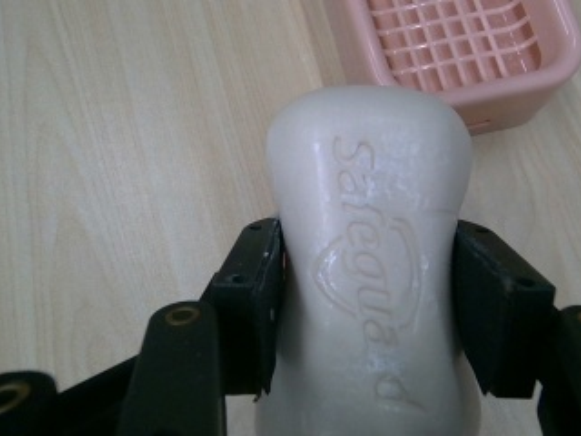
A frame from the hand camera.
The white soap bar at pixel column 367, row 264 is how far from the camera? Roughly is fine.
=> 3 inches.
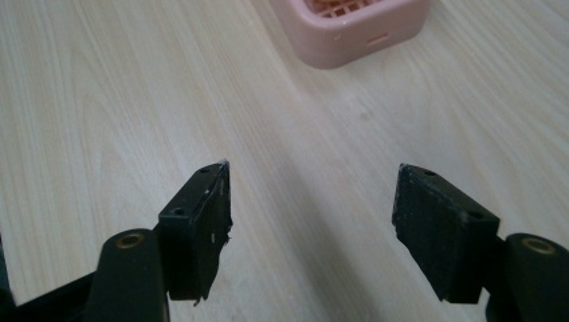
The surface at column 110, row 52 is how far from the camera? Roughly is fine.
=> 8 inches.
